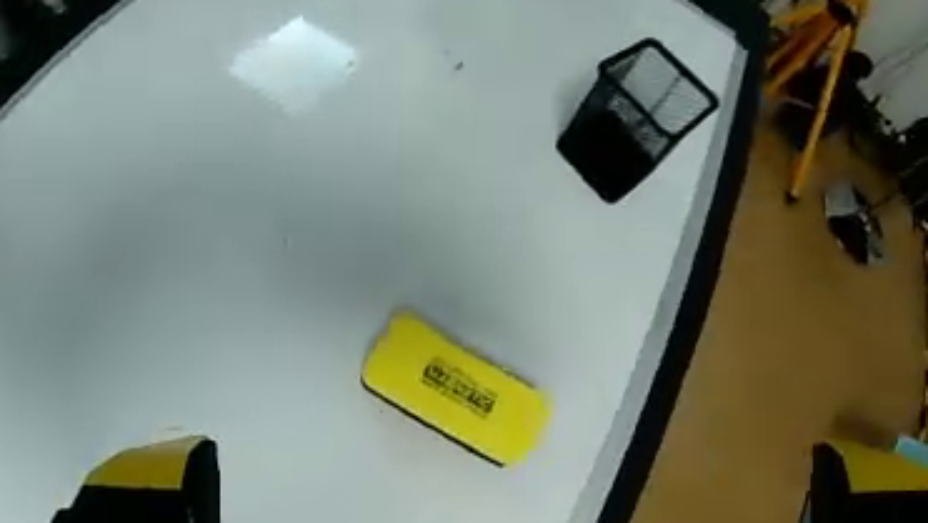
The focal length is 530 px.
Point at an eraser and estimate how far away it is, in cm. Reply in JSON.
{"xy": [456, 389], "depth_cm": 29.7}
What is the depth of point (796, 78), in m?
1.848
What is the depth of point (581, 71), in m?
0.494
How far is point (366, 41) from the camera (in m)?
0.435
